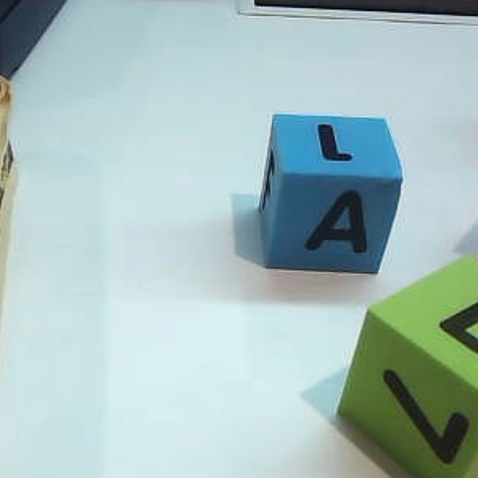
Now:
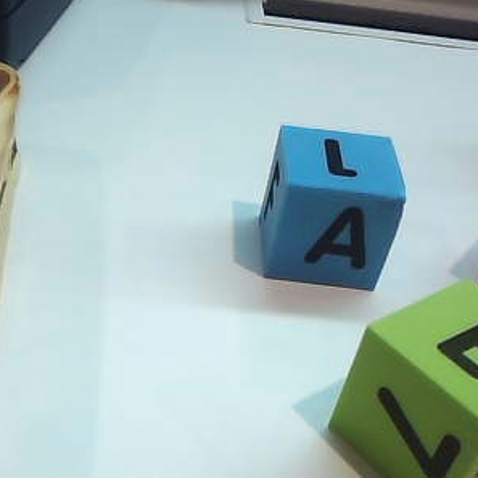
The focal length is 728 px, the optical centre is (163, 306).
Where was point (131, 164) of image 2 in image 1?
[127, 164]
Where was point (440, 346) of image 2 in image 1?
[442, 325]
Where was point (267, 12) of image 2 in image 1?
[258, 2]
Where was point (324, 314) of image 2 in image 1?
[328, 301]
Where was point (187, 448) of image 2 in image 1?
[196, 443]
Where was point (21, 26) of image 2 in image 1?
[11, 35]
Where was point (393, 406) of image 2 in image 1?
[399, 388]
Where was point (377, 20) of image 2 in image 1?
[369, 2]
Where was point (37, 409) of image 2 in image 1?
[45, 413]
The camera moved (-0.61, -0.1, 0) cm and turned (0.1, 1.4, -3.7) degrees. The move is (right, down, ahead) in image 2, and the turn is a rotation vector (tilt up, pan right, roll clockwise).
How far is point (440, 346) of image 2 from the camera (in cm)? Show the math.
Match in image 1: (442, 325)
Lens distortion: small
Without the rotation = (442, 325) rotated by (-0.1, -1.4, 3.7) degrees = (420, 343)
Shift in x = 420 - 440 = -20 px
Pixels from centre = 420 - 163 = 257 px
Depth = (focal length * move right - pixels from centre * move ahead) / shift = (728 * (-0.61) - 257 * 0) / (-20) = (-444.08 - 0) / (-20) = -444.08 / (-20) = 22.2 cm
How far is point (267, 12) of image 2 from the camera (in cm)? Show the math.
Match in image 1: (258, 2)
Lens distortion: small
Without the rotation = (258, 2) rotated by (-0.1, -1.4, 3.7) degrees = (259, 11)
Shift in x = 259 - 267 = -8 px, too small to triangulate
Estimated depth ≈ 58.5 cm
